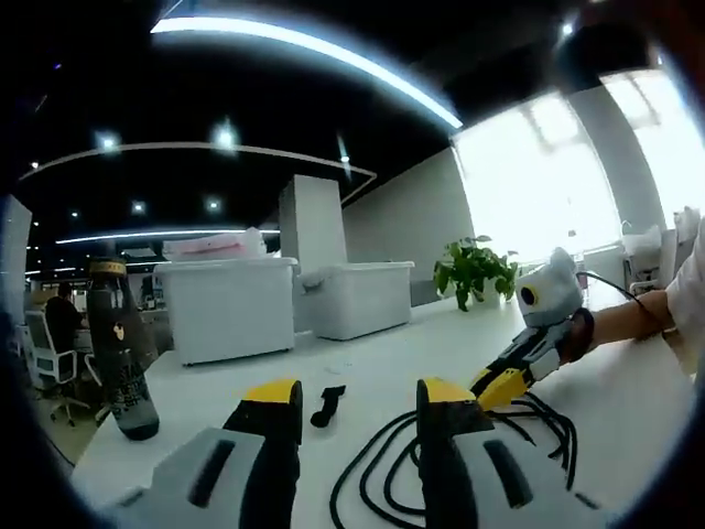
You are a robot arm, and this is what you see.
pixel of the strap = x=326, y=405
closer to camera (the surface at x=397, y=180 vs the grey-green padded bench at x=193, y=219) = not in the image
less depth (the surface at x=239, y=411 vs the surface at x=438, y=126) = surface at x=239, y=411
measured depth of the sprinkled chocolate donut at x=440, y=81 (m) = not in frame
